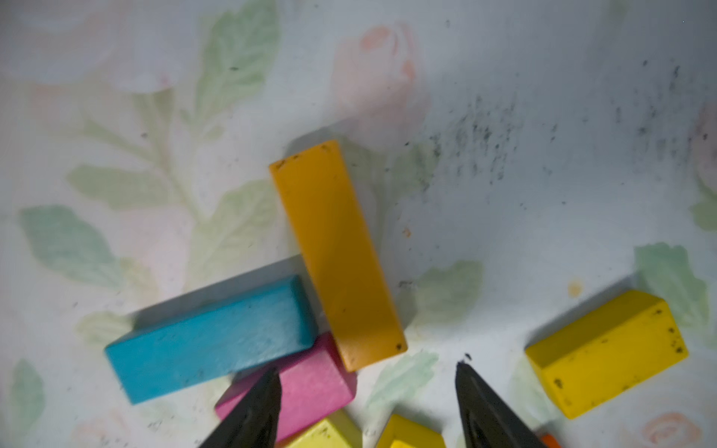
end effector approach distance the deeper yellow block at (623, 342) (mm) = 17
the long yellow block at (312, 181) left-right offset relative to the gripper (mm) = left 20
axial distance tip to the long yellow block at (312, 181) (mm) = 35
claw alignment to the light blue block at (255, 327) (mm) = left 47, up 3
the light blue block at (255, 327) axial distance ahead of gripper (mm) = 18
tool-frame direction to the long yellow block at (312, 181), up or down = up
